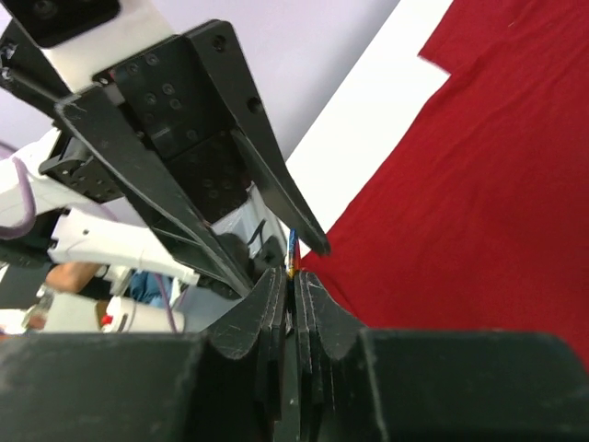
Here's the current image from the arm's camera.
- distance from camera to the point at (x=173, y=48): 16.8 centimetres
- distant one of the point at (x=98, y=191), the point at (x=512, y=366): the point at (x=98, y=191)
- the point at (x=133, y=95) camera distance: 16.3 centimetres
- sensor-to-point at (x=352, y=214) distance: 52.7 centimetres
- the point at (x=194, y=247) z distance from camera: 19.9 centimetres
